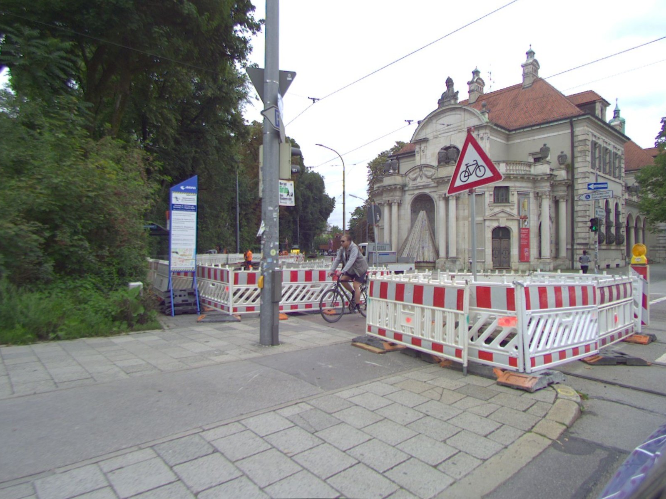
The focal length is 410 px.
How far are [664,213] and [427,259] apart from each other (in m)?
15.4

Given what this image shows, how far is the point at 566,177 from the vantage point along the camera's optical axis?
34.8 metres

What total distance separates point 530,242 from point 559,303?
1183 inches

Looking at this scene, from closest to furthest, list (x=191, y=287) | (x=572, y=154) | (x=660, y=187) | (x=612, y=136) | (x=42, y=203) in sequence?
(x=42, y=203), (x=191, y=287), (x=660, y=187), (x=572, y=154), (x=612, y=136)

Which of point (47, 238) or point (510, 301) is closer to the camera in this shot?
point (510, 301)

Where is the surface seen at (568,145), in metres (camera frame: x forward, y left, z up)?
(35.34, -19.76, 8.40)

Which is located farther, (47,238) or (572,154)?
(572,154)

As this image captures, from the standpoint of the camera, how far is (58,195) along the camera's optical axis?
8.22 meters

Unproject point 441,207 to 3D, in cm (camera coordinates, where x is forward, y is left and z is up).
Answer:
(3351, -870, 323)

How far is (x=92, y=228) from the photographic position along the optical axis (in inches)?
354

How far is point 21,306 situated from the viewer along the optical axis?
20.5ft

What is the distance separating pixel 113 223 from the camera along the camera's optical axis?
891cm

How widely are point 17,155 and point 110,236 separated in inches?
120

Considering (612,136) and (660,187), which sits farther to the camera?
(612,136)

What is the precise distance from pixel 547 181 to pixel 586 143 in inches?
219

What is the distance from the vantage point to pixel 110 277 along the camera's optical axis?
8758 mm

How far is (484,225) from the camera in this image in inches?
1277

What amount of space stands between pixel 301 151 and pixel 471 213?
2858 cm

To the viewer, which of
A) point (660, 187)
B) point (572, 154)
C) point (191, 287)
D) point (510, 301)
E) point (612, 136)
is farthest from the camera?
point (612, 136)

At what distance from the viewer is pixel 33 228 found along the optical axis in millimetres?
7029

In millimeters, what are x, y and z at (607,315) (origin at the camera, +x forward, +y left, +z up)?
(6343, -4093, -949)

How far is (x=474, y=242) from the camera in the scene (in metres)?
33.4

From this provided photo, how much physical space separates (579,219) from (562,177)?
3588 millimetres
